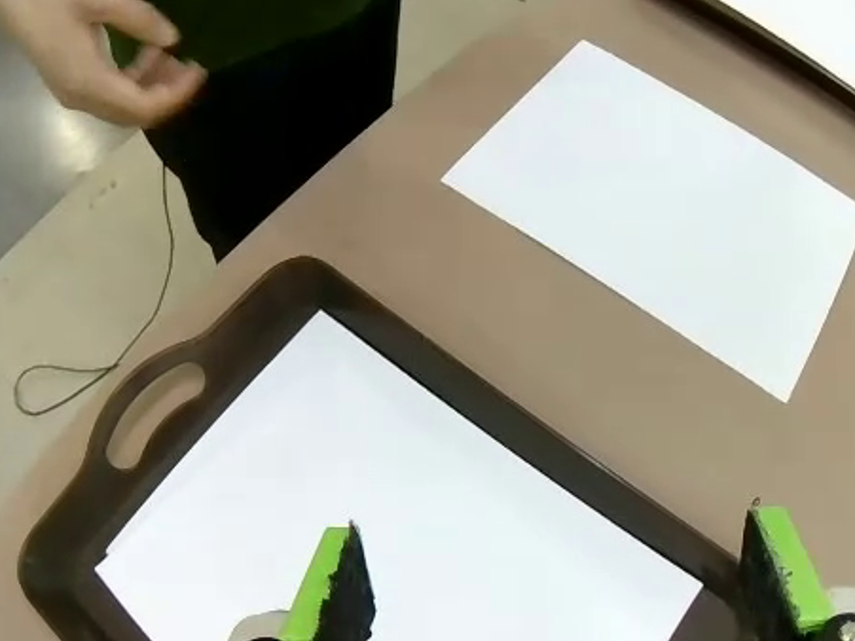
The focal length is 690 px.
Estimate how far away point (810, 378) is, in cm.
46.4
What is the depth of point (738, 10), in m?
0.629
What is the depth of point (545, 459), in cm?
40.5
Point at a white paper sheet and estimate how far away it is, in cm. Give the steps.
Position in the image: (636, 183)
Opposite edges: (516, 105), (829, 308)
Apparent size = sqrt((829 - 516)**2 + (308 - 105)**2) = 373 px
Physical size ~ 29.6 cm
Distance = focal length * physical size / apparent size = 690 * 29.6 / 373 = 54.8 cm
